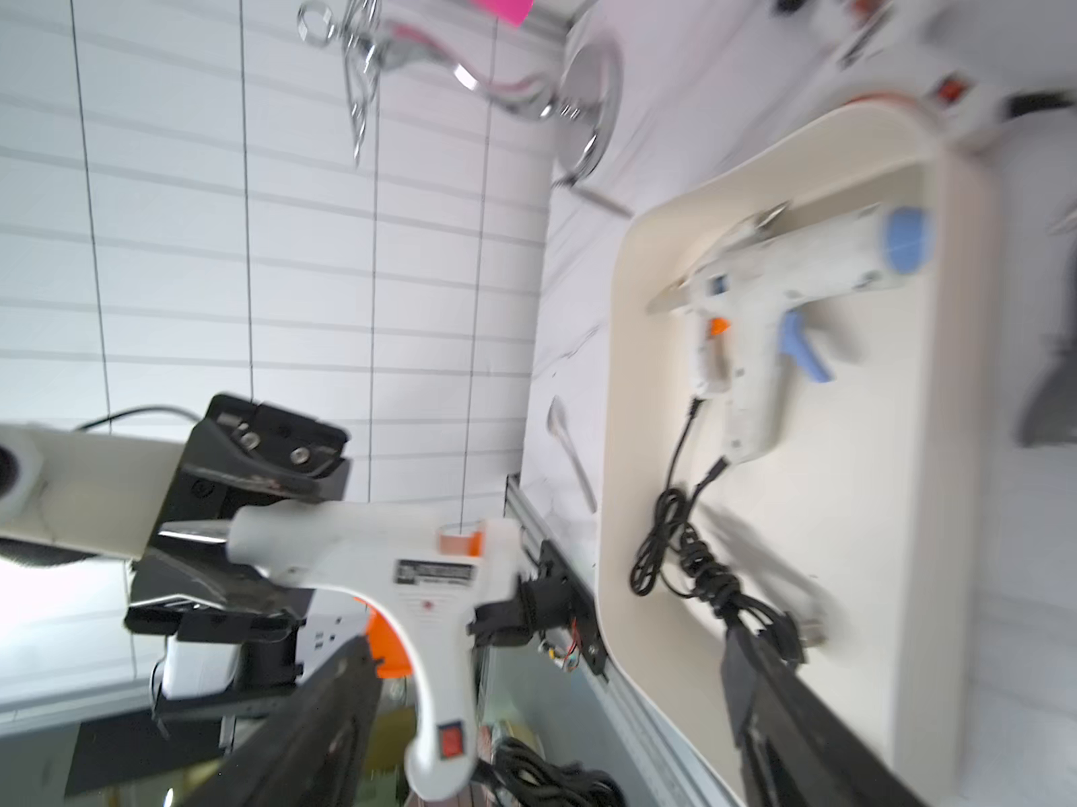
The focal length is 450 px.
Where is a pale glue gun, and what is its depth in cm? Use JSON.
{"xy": [748, 287], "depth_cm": 30.2}
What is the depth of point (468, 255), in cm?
76.0
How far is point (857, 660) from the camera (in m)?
0.280
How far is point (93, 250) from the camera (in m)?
0.585
